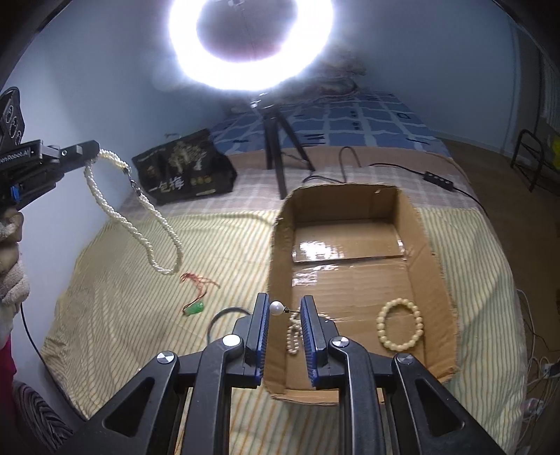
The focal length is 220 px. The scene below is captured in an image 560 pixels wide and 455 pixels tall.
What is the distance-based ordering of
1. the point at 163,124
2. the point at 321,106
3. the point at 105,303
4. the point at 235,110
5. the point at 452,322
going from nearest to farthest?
the point at 452,322 < the point at 105,303 < the point at 163,124 < the point at 321,106 < the point at 235,110

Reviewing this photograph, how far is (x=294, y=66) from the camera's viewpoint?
0.257 metres

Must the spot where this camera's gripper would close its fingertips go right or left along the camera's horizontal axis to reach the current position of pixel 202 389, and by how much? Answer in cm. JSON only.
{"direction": "left", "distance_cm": 2.3}

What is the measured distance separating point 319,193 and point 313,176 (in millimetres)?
148

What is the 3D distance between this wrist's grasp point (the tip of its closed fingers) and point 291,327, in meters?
0.114

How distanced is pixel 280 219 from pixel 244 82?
252 millimetres

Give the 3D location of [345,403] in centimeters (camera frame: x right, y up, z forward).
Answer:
(1.8, -4.5, 4.6)

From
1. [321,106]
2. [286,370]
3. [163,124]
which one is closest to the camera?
[286,370]

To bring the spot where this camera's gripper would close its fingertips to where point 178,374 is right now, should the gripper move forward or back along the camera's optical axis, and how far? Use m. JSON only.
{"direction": "back", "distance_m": 0.072}

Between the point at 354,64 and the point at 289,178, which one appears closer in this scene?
the point at 289,178

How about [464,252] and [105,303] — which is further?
[105,303]

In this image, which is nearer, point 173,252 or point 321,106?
point 173,252

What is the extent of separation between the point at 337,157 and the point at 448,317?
0.424 m

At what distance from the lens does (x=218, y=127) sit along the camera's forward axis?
945 millimetres

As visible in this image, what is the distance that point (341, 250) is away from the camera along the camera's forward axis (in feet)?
0.942

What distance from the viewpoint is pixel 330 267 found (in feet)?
0.900

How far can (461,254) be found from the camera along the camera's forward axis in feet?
0.776

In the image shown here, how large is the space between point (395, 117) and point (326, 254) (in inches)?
31.64

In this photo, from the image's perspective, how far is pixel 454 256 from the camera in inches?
9.45

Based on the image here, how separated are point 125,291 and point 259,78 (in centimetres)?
44.6

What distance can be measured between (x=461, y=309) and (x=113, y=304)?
0.557 metres

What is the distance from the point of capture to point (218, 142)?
74.9cm

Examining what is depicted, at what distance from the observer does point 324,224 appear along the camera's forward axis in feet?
1.060

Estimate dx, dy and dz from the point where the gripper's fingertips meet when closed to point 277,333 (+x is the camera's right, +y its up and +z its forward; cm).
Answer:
(-0.5, -5.2, 7.1)

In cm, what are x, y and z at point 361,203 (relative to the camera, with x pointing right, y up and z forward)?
(11.8, 5.9, 30.1)

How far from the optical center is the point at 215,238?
1.178 ft

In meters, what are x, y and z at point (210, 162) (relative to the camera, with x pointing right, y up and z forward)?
(-0.147, 0.166, 0.405)
